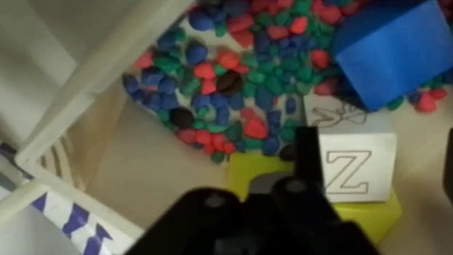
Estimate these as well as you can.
Is the blue block at column 395, row 50 narrow enough to fit between gripper fingers that open to 2 inches? Answer in JSON.
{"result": true}
Where the Z-lettered block at column 356, row 131 currently is, that's where the blue block at column 395, row 50 should go; what's the move in the camera's left/right, up/down and forward/back directions? I need it in inches. Count left and down and forward as positive. Answer in JSON.
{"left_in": 0.5, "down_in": 1.1, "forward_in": 0.2}
As the camera sees it, how much left or right, up or down, and forward or back does the blue block at column 395, row 50 need to travel to get to the yellow block at column 376, row 215? I need it in inches. Positive means left and down and forward. Answer in JSON.
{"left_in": 0.1, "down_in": 2.3, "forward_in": 0.9}
